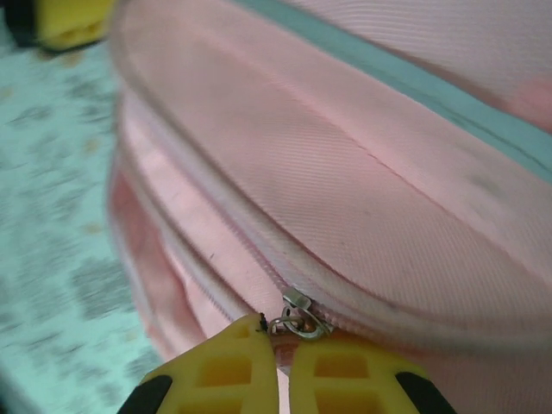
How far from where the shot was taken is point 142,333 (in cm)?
26.3

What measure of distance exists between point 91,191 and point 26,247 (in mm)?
86

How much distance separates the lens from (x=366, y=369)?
66 millimetres

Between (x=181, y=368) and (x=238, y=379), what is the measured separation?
1.3cm

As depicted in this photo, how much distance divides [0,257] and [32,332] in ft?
0.272

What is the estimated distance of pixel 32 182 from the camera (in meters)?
0.323

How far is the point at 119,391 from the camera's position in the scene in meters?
0.261

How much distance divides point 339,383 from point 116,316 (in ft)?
0.861

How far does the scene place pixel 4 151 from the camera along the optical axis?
34.0cm

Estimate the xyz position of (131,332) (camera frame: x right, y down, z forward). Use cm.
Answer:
(-11.7, 10.0, 26.7)

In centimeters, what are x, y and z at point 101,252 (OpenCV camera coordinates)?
(-15.2, 3.9, 28.7)

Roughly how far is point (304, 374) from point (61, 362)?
0.997ft

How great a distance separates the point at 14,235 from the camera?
12.53 inches

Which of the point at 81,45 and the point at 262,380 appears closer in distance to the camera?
the point at 262,380

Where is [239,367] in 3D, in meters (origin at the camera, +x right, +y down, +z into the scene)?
(-0.008, 0.034, 0.071)

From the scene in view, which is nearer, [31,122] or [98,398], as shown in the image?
[98,398]

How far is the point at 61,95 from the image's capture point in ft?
1.086

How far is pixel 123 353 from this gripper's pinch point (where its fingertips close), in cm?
22.8

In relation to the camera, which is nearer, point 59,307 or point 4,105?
point 59,307

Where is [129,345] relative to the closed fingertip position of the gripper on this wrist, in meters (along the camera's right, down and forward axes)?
(-0.119, 0.074, 0.172)

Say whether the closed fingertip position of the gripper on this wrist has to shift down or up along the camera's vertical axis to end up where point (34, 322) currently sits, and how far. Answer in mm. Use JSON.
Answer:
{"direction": "down", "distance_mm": 67}

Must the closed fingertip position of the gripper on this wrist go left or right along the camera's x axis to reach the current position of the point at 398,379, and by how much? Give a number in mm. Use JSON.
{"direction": "right", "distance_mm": 20}

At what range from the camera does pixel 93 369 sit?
0.889ft

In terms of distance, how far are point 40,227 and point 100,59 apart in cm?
17.0

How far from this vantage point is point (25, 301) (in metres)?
0.301

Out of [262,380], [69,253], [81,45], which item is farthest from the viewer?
[69,253]

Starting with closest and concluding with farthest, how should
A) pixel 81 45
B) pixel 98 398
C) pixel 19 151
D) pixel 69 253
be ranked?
pixel 81 45
pixel 98 398
pixel 69 253
pixel 19 151
